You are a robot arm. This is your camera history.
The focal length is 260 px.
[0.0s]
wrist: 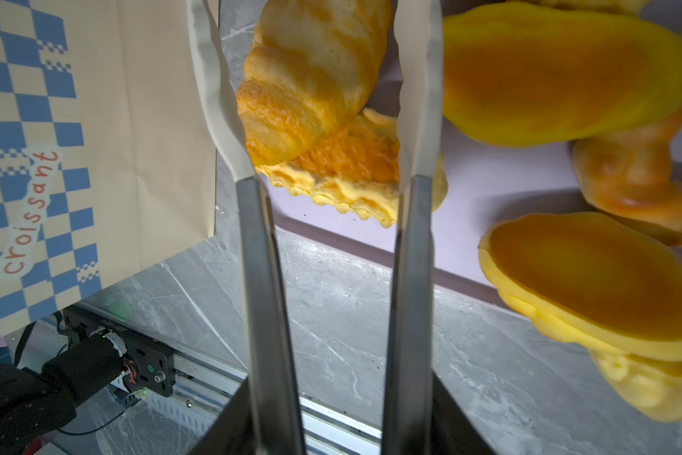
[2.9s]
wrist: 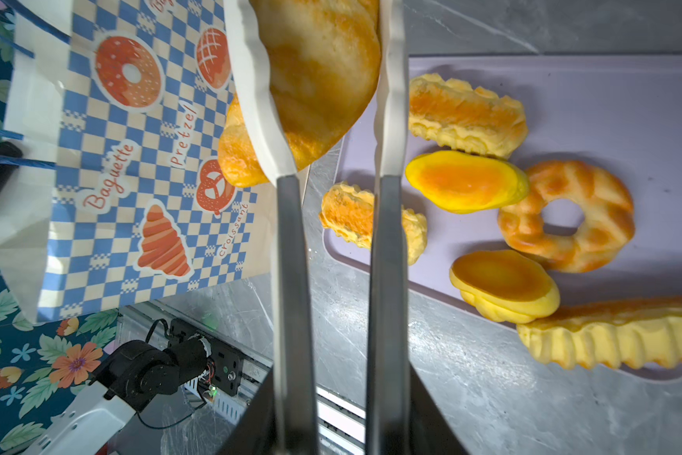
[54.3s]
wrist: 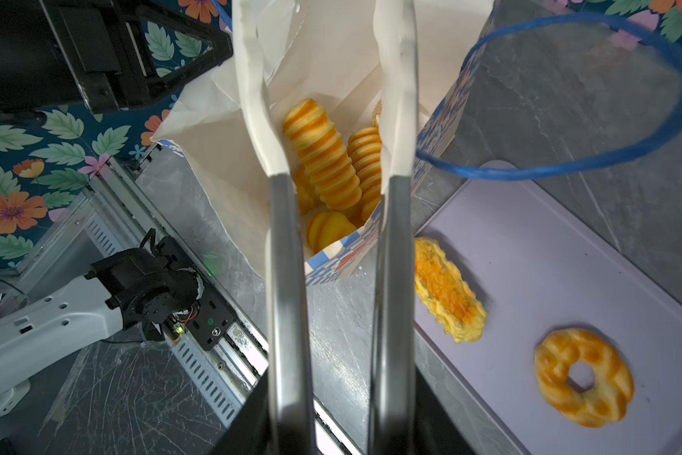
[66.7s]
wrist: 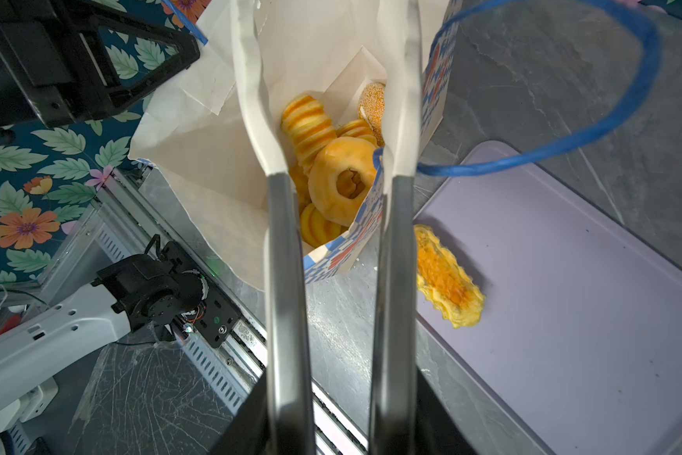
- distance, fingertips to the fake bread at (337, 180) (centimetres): 25.4
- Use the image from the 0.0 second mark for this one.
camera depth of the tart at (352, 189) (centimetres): 16.1
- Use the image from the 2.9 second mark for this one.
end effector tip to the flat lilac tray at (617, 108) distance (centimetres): 34.8
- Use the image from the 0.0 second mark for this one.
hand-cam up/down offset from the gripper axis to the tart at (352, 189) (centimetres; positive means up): 2.7
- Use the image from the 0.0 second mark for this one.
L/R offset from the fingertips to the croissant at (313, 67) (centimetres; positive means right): -1.1
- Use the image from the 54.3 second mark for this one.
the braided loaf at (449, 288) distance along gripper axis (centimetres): 20.8
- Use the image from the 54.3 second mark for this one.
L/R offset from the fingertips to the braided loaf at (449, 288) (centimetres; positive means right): 14.8
